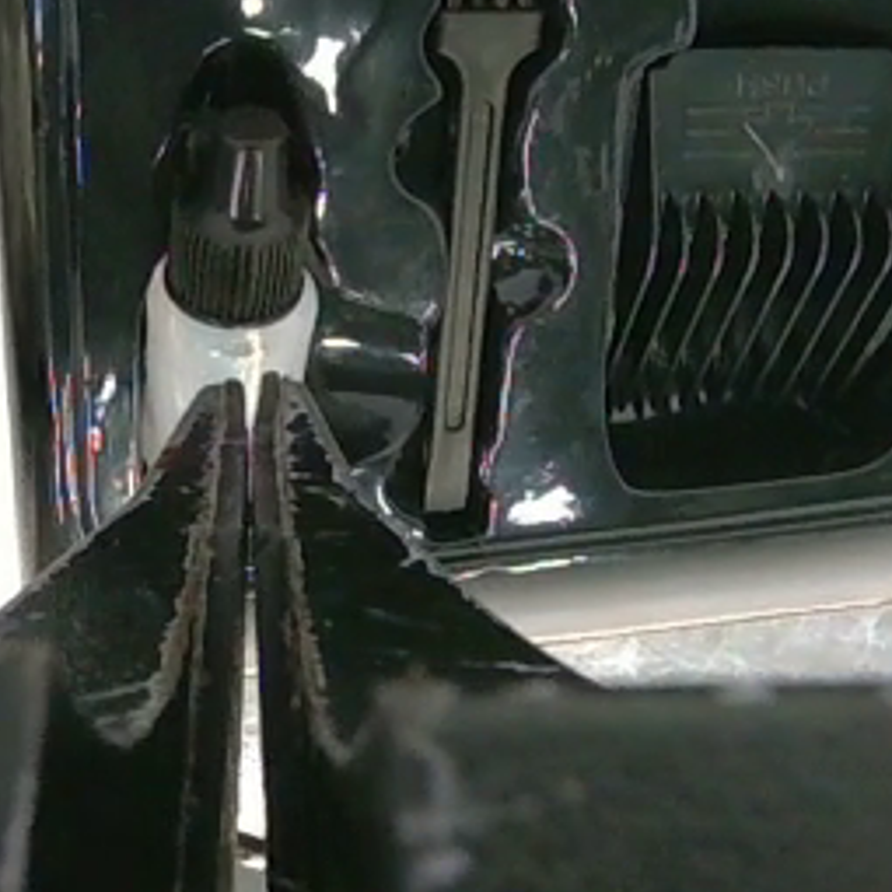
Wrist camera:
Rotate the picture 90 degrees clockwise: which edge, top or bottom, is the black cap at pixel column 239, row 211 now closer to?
top

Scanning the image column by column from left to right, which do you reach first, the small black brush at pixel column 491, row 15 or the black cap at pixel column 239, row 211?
the black cap

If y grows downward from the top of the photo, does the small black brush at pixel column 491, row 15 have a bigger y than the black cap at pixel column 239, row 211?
no

